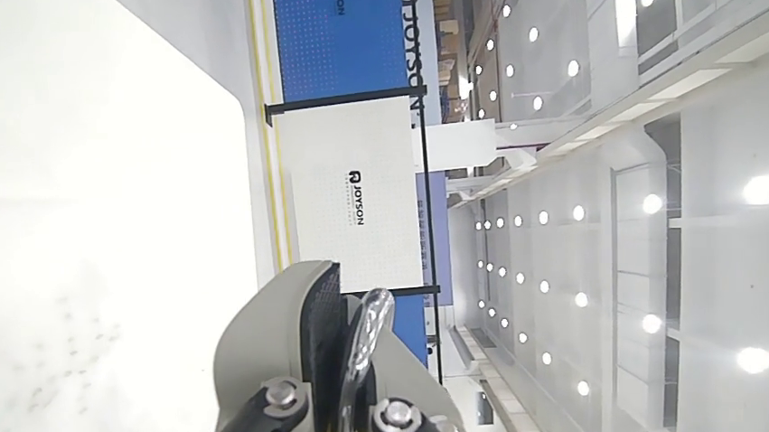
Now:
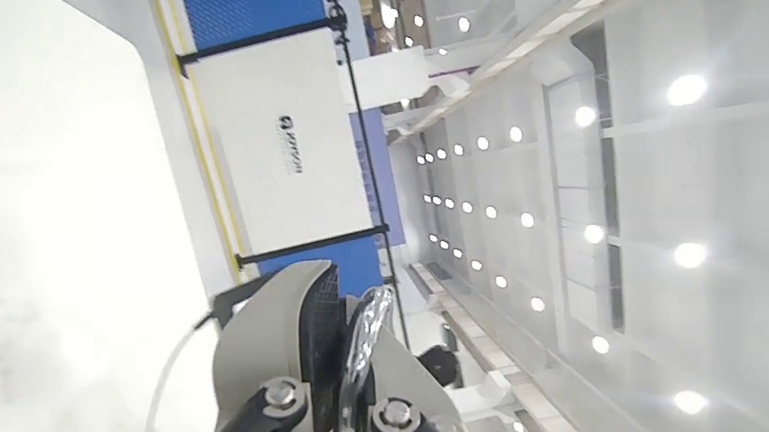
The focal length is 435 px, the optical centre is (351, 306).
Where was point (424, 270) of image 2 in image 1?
[468, 335]
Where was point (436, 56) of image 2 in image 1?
[507, 130]
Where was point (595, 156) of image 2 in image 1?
[659, 245]
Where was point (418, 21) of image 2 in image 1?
[493, 96]
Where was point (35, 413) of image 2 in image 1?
[103, 427]
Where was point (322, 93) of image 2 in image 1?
[392, 153]
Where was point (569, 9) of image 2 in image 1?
[646, 99]
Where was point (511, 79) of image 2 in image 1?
[580, 159]
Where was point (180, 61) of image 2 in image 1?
[267, 110]
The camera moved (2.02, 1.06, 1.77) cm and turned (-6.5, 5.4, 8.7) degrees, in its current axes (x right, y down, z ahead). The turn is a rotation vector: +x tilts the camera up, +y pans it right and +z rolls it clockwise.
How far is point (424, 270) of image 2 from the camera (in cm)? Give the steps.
In image 1: (468, 335)
Lens distortion: small
Corrected for the turn = (468, 335) rotated by (6.5, -5.4, -8.7) degrees = (424, 271)
Disparity in y = 271 - 270 = 1 px, too small to triangulate
Depth ≈ 937.8 cm
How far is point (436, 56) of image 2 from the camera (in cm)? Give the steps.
In image 1: (507, 130)
Lens distortion: small
Corrected for the turn = (507, 130) rotated by (6.5, -5.4, -8.7) degrees = (437, 56)
Disparity in x = 437 - 436 = 1 px, too small to triangulate
Depth ≈ 772.9 cm
